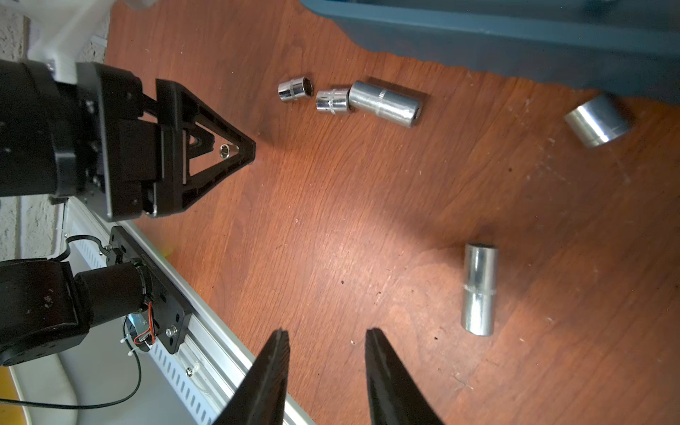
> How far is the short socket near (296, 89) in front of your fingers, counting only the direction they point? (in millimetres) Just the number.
145
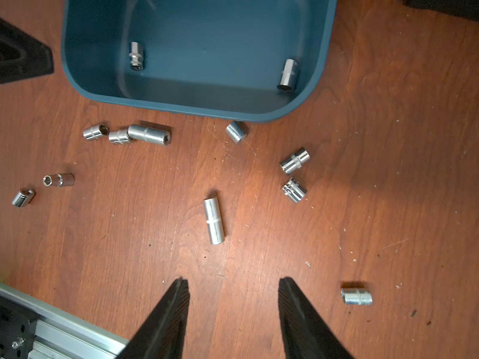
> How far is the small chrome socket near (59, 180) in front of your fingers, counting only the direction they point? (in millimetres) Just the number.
161
